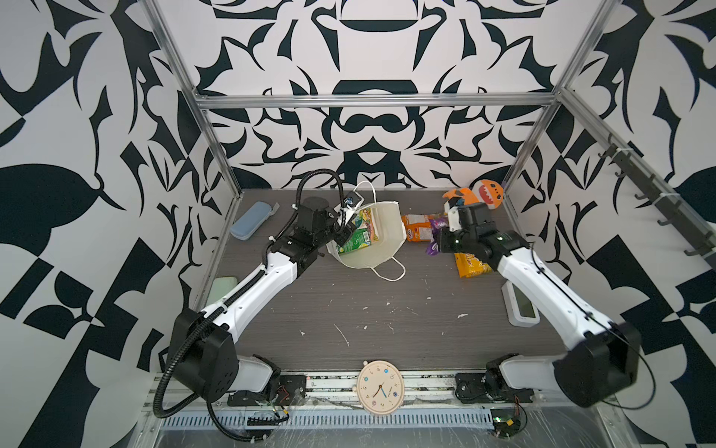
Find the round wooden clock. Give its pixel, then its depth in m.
(376, 379), 0.749 m
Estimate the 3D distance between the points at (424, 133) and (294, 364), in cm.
90.3
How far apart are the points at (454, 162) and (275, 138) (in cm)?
72.9
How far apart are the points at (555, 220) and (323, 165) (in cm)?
87.7
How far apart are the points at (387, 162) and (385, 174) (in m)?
0.070
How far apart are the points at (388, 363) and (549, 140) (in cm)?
92.5
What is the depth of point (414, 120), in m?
1.041
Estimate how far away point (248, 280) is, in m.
0.502
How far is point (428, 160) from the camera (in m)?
1.179
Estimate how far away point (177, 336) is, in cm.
42.7
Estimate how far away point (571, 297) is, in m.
0.464
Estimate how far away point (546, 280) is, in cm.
49.1
